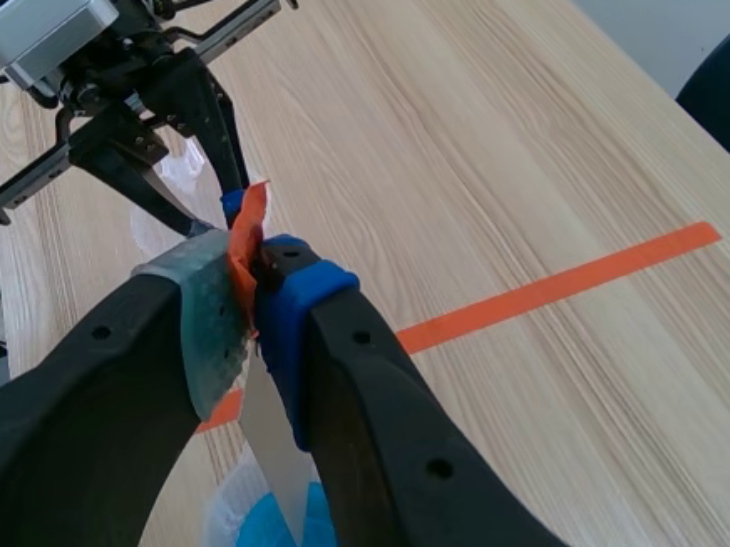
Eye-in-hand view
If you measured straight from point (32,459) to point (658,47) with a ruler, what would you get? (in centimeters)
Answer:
115.8 centimeters.
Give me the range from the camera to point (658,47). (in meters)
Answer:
1.044 meters.
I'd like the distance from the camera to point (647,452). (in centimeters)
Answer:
43.1 centimeters.
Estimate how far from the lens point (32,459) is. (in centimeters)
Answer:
6.6 centimeters.
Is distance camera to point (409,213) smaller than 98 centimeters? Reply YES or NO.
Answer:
YES.
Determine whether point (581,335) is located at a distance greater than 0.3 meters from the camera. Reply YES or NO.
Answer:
YES.
